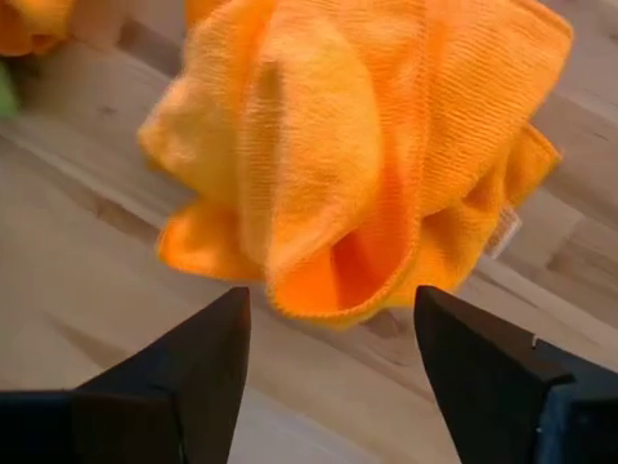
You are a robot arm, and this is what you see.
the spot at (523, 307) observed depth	23.4 centimetres
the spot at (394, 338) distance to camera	25.1 centimetres
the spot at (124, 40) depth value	24.6 centimetres
